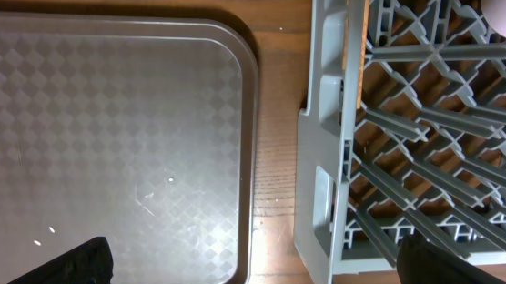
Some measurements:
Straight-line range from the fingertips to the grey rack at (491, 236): 292 mm.
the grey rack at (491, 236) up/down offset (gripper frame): 112 mm down.
